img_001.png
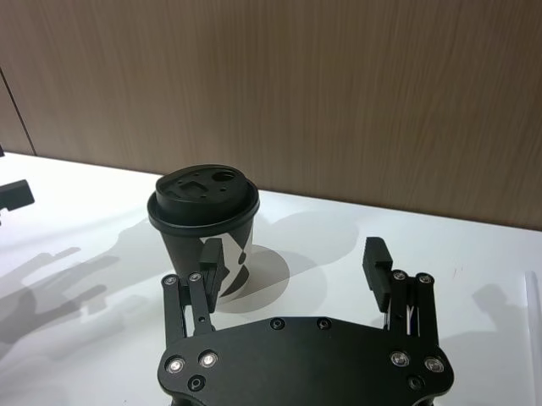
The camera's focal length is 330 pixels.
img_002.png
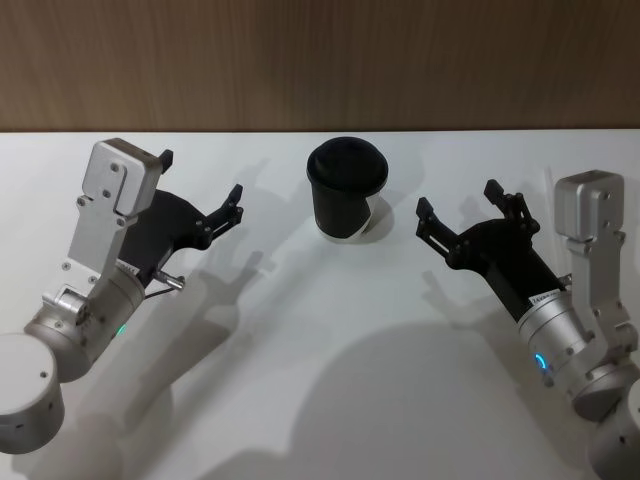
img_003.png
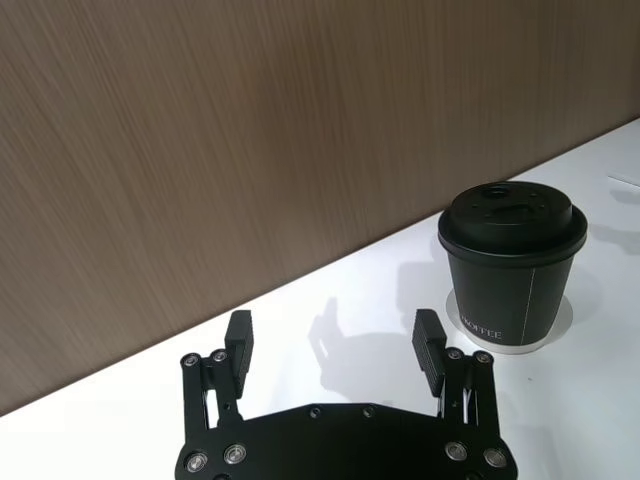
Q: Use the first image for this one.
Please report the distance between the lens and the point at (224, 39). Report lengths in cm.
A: 38.8 cm
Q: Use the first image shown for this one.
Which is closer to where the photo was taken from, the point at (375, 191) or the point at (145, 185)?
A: the point at (375, 191)
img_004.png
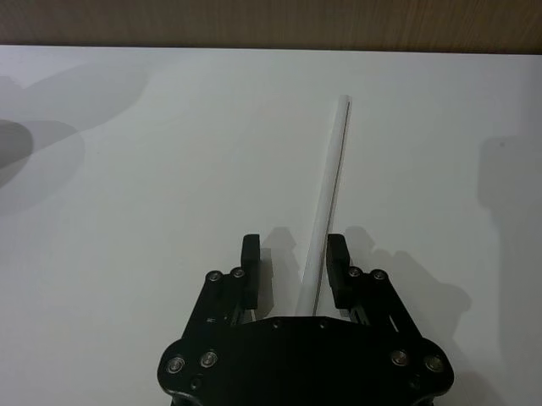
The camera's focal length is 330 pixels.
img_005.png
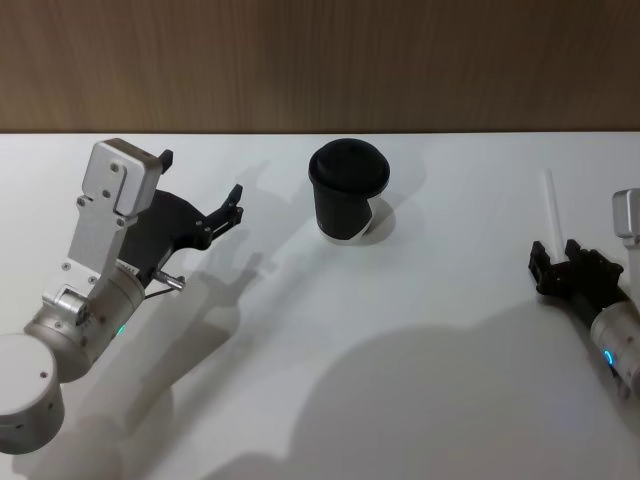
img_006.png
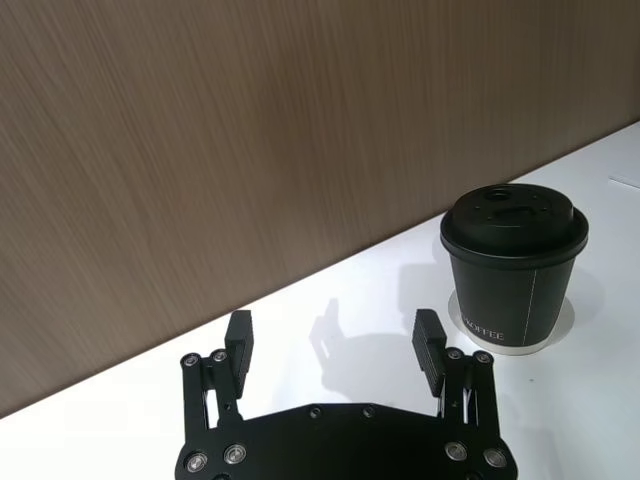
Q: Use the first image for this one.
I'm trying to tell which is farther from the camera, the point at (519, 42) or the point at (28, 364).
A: the point at (519, 42)
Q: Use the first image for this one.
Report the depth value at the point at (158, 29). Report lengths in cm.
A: 40.6 cm
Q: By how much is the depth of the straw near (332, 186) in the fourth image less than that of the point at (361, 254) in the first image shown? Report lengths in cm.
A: 15.1 cm
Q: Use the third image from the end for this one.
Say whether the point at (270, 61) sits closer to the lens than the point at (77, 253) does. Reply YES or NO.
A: NO
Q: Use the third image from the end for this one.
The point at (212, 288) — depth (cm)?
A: 14.4 cm
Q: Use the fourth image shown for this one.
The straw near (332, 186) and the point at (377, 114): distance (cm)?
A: 8.1 cm
